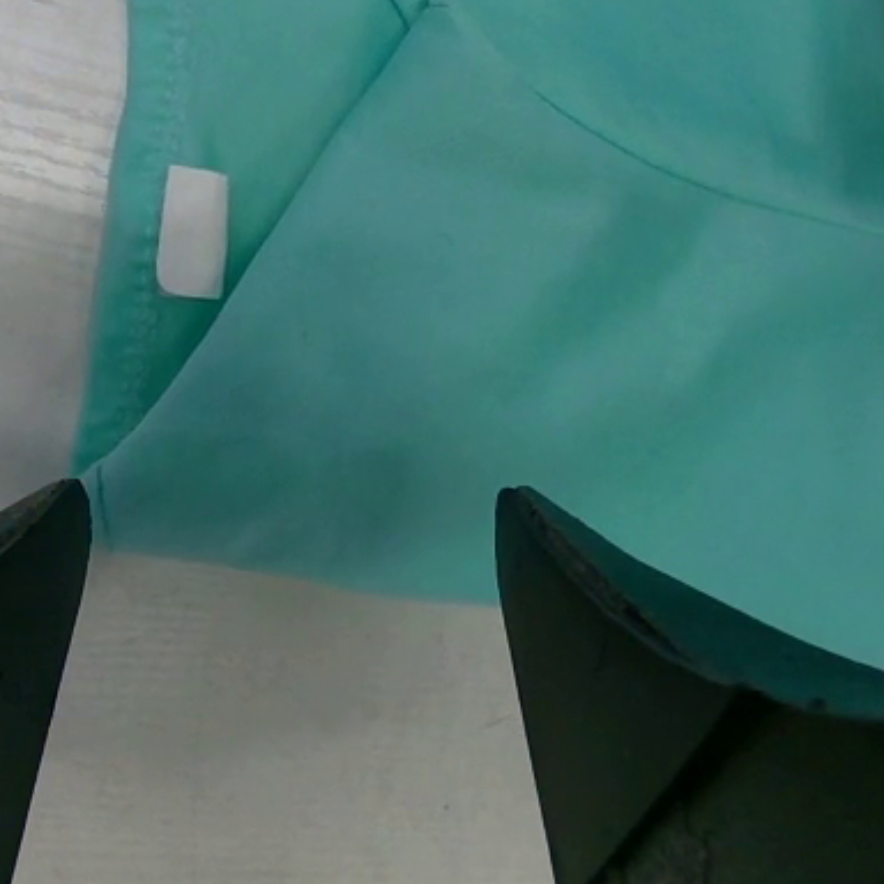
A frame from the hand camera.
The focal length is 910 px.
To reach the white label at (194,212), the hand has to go left.
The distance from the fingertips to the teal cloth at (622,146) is 4.8 in.
